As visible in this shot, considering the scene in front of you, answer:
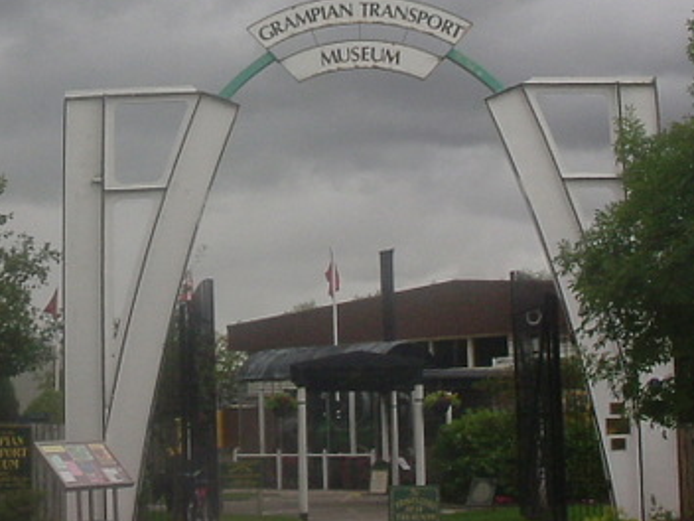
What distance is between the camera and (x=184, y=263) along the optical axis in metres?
21.8

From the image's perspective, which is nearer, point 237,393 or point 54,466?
point 54,466

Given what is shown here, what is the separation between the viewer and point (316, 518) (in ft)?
95.1

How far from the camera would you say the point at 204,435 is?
2287 cm

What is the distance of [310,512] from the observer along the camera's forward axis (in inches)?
1219

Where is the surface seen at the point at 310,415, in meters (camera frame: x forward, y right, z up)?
(41.01, -0.96, -4.08)

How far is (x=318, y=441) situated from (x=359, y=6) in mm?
20599

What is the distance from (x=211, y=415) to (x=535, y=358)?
512 cm

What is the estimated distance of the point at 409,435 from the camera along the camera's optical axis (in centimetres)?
3761

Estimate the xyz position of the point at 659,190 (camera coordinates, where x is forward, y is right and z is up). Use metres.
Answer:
(18.43, 3.74, 0.84)

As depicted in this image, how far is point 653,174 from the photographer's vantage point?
18525 millimetres

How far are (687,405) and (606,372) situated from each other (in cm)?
110

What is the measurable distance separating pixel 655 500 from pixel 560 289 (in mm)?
3208

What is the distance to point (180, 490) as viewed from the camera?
72.6ft

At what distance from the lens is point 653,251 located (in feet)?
60.5

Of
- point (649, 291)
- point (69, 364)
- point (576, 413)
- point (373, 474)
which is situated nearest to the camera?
point (649, 291)

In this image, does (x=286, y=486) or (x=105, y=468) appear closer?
(x=105, y=468)

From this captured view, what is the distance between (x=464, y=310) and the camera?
140ft

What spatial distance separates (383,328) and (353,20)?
21982mm

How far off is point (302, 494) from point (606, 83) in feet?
31.8

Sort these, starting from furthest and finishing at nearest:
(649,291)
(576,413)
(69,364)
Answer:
(576,413) > (69,364) > (649,291)

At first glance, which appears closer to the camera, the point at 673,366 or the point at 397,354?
the point at 673,366

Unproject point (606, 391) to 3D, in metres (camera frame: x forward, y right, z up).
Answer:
(22.21, 3.71, -1.87)
